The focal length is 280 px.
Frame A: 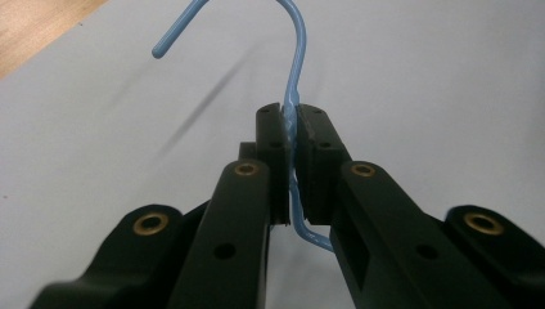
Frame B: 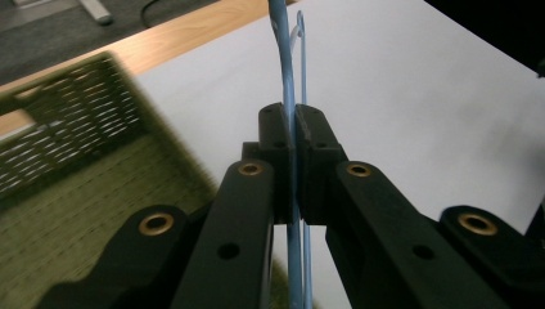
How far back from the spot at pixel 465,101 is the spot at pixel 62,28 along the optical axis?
26.8 in.
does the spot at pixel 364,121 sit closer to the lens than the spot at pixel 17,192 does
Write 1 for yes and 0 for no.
0
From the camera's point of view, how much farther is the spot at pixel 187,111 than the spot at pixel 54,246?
4.1 in.
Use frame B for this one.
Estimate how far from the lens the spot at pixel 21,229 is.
10.6 in.
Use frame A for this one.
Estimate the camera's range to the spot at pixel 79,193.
5.1 in.
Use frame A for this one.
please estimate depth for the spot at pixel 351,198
2.9 in.
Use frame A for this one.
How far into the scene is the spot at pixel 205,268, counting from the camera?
2.0 in.
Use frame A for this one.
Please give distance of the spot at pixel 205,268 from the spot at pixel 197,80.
5.0 in.
